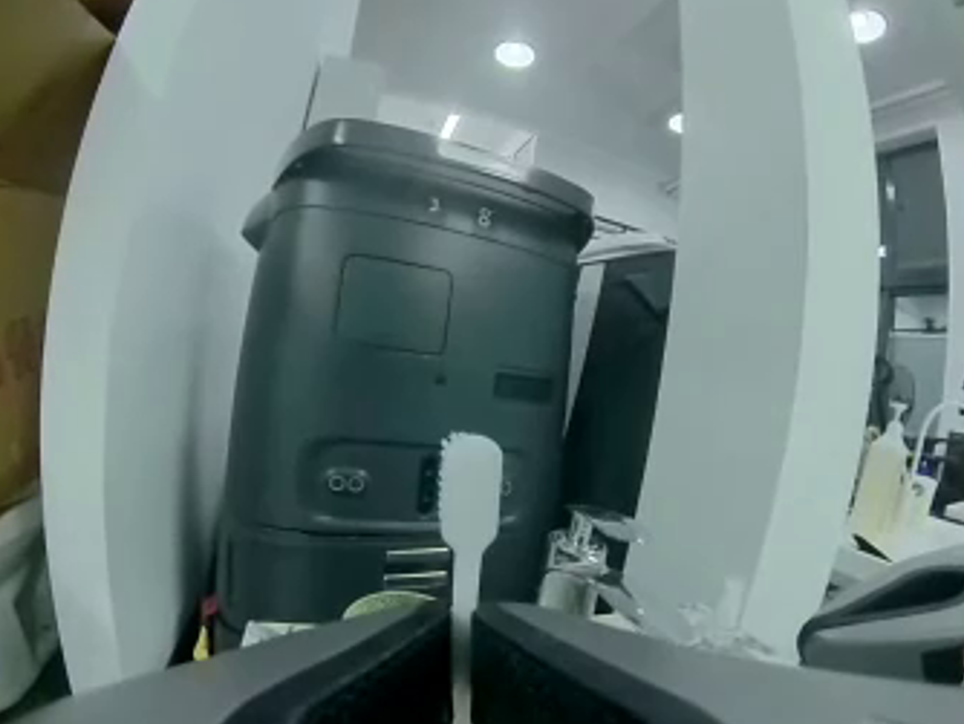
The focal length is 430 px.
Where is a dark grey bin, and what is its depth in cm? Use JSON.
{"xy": [388, 390], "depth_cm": 58.3}
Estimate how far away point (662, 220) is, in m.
5.283
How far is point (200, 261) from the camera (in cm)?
69.1
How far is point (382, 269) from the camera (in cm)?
56.6
